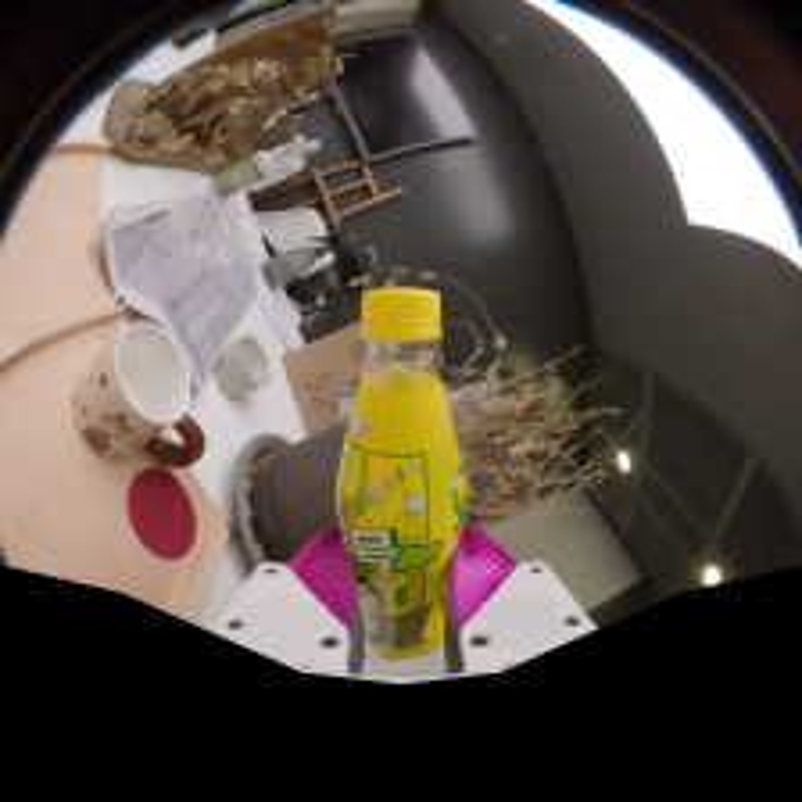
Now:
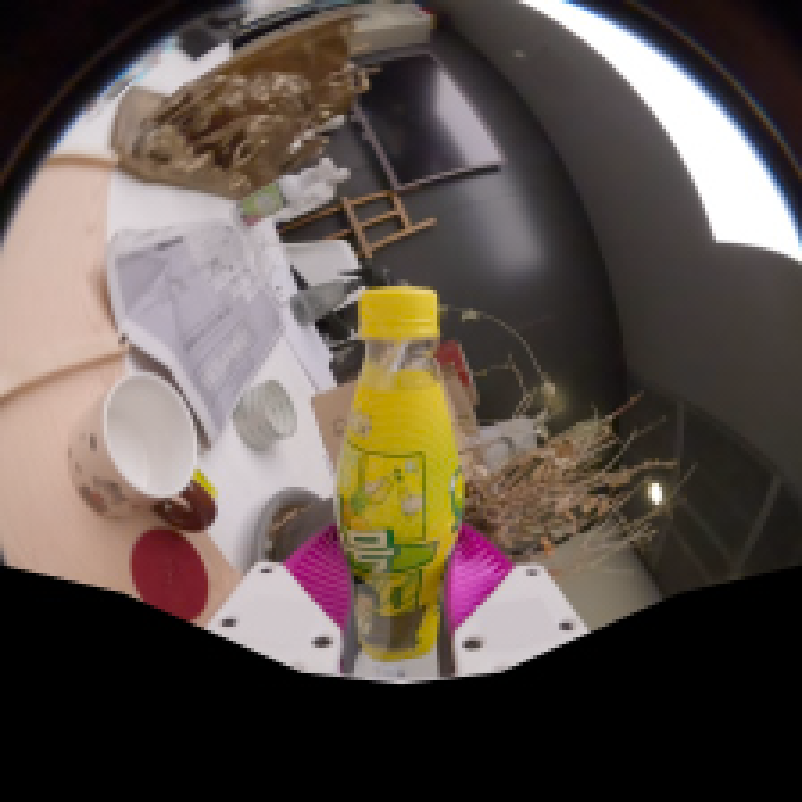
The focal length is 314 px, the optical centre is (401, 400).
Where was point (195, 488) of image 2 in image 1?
[187, 422]
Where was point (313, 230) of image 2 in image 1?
[283, 199]
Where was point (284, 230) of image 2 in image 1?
[255, 200]
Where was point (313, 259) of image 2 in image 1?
[283, 227]
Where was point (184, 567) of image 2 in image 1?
[173, 504]
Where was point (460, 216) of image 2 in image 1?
[429, 186]
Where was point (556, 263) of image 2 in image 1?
[524, 232]
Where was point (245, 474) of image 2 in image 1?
[224, 422]
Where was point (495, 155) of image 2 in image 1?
[469, 129]
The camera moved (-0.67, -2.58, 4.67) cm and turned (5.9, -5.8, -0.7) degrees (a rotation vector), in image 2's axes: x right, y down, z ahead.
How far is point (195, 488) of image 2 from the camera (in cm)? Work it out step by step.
Same point in image 1: (187, 422)
Lens distortion: too large to triangulate
Depth by eye: about 18.6 cm
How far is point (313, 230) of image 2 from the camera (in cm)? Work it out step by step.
Same point in image 1: (283, 199)
Lens distortion: too large to triangulate
Depth by eye: about 206.9 cm
